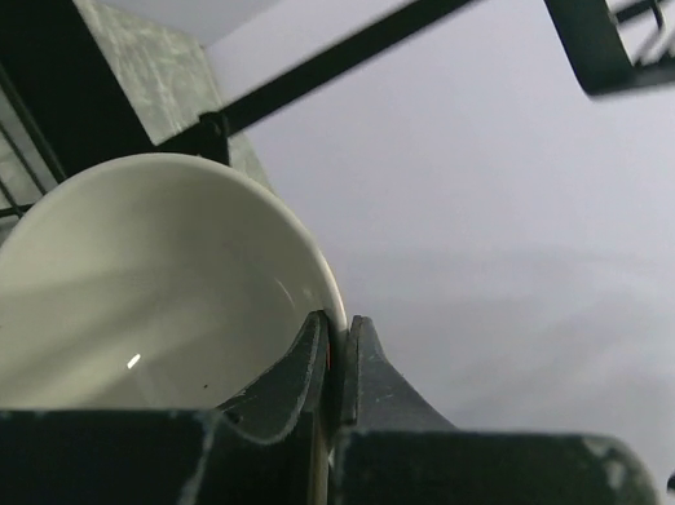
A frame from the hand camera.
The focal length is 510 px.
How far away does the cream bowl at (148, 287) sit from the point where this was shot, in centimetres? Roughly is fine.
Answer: 16
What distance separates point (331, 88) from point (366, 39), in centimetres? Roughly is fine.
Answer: 35
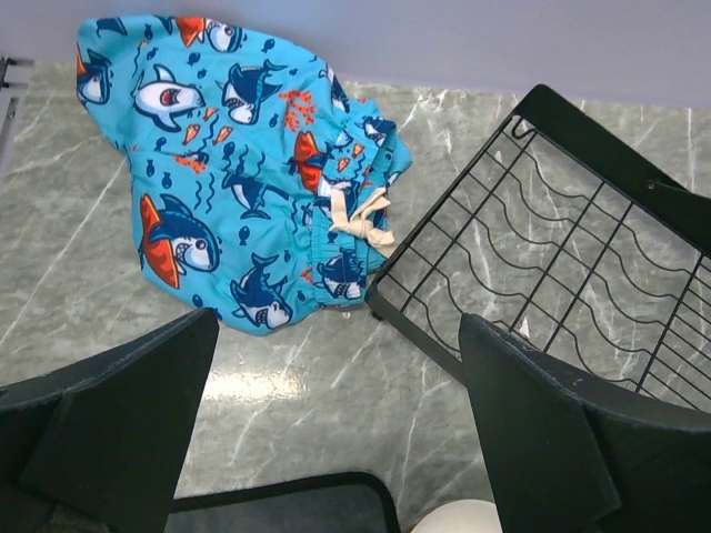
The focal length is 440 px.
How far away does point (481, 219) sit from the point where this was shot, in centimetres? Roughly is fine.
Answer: 46
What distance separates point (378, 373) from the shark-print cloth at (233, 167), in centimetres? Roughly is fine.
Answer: 22
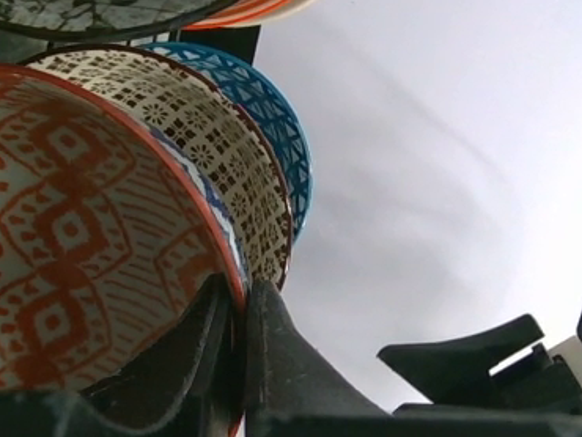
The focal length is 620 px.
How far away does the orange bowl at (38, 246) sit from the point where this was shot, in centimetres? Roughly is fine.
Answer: 17
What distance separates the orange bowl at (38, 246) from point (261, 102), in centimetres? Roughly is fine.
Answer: 12
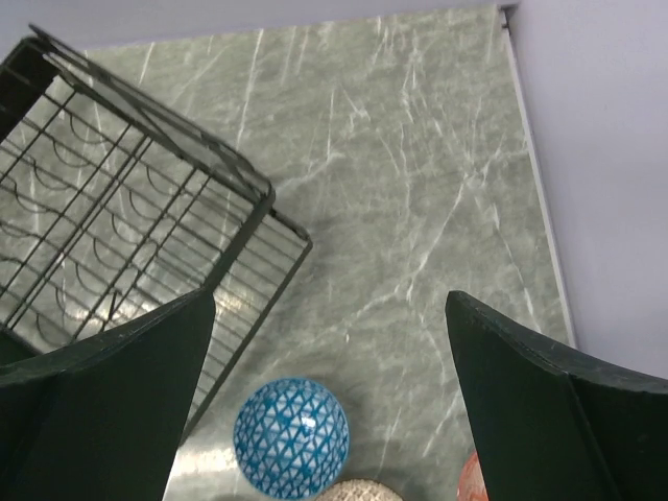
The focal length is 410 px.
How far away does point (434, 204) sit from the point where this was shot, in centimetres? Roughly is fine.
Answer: 51
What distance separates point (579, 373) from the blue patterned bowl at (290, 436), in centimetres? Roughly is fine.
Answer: 43
